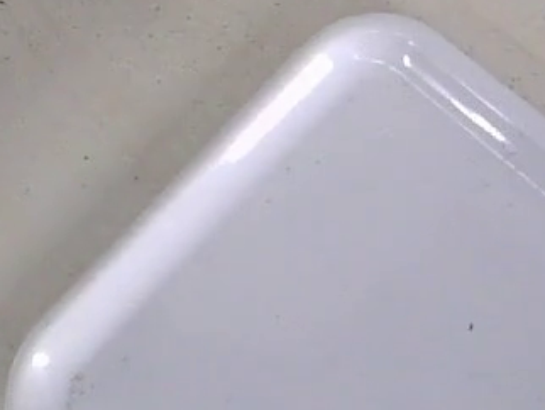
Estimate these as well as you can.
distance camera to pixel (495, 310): 25 cm
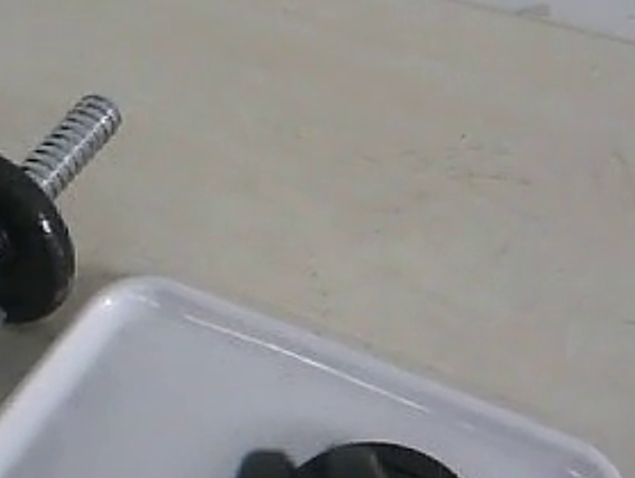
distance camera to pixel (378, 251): 58 cm
